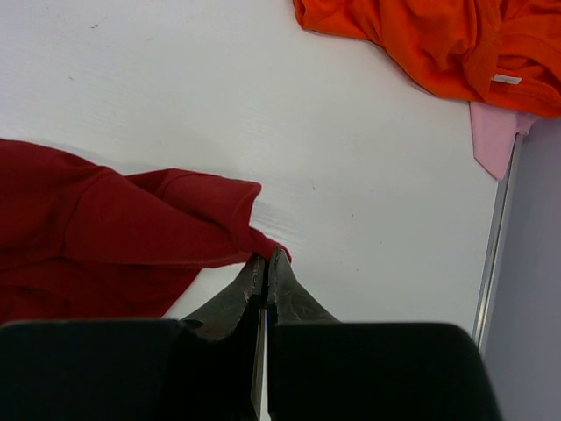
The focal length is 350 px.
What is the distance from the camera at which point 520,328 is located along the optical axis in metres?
0.389

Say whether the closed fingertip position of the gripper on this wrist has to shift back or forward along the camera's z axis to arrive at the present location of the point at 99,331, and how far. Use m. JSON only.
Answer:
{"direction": "back", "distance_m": 0.116}

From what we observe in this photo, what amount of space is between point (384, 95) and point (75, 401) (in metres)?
0.392

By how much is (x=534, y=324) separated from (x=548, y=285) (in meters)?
0.046

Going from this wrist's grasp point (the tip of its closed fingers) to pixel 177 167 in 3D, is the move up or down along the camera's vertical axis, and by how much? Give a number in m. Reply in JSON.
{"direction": "up", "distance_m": 0.059}

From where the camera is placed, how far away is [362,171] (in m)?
0.356

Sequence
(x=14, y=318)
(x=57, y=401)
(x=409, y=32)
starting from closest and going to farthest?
(x=57, y=401) < (x=14, y=318) < (x=409, y=32)

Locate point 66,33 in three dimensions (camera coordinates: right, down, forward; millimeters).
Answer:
(-180, -149, 285)

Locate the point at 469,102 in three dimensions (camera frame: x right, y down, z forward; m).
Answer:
(0.219, -0.130, 0.403)

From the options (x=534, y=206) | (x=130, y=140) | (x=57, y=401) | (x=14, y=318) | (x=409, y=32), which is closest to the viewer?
(x=57, y=401)

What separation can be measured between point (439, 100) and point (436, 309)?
0.233 metres

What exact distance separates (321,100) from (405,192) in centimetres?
13.1

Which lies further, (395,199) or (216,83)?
(395,199)

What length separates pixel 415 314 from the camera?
1.184 ft

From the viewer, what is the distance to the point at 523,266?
408 millimetres

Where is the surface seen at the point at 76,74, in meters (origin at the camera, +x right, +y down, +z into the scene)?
(-0.171, -0.116, 0.285)

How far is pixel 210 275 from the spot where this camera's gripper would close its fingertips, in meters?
0.166

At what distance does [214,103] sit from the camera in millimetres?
317

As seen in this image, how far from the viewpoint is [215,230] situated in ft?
0.713

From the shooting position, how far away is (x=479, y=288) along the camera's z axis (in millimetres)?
388

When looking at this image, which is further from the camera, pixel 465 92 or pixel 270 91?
pixel 465 92

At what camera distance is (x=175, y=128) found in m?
0.305

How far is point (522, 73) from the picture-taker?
14.45 inches

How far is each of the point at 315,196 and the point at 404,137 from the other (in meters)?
0.125

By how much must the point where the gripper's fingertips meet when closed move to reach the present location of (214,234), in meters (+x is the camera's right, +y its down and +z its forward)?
(-0.037, -0.006, 0.068)

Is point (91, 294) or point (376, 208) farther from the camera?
point (376, 208)

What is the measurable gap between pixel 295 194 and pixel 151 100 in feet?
0.505
